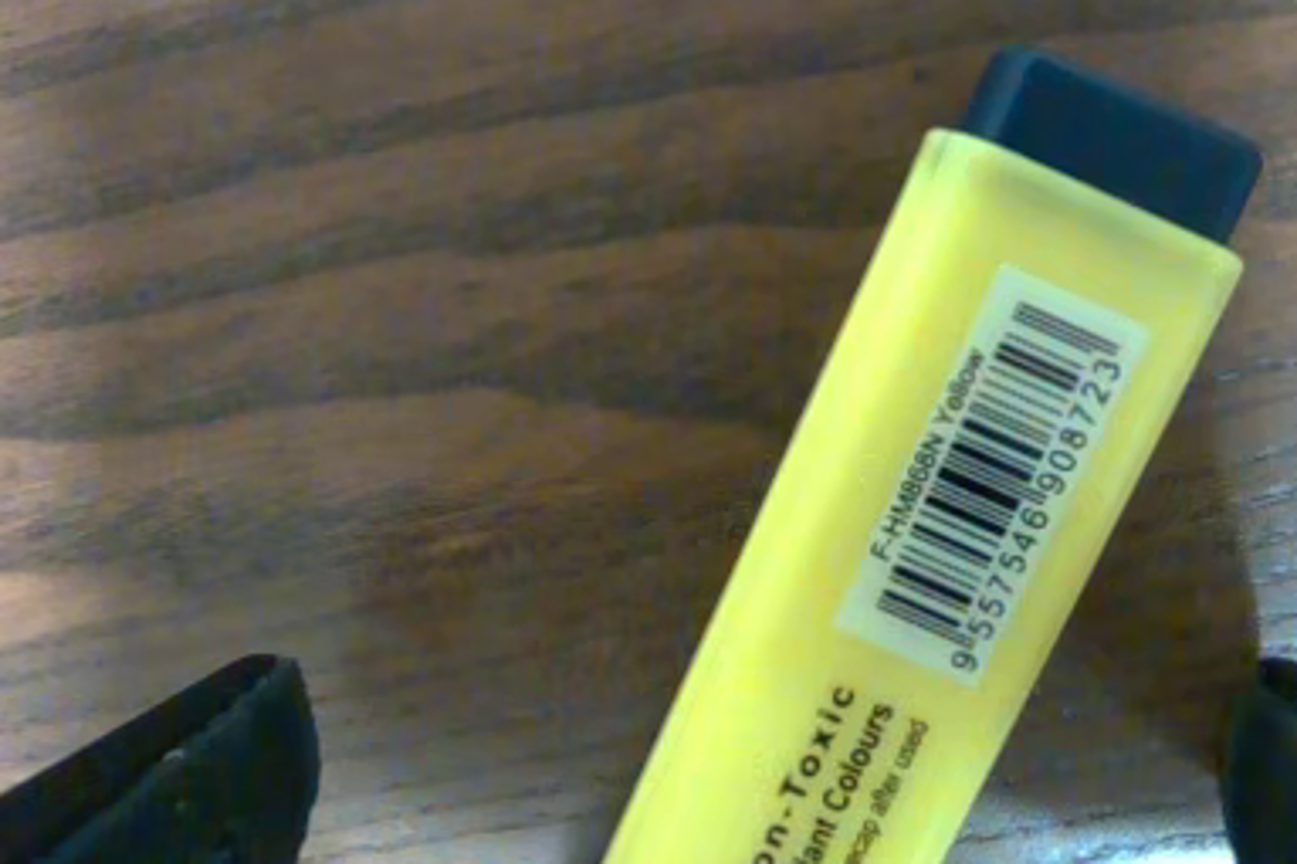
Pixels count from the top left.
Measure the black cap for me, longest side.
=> 0.021 m
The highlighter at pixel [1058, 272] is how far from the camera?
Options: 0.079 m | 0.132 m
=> 0.079 m
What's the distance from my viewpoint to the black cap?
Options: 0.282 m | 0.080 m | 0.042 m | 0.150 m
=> 0.080 m
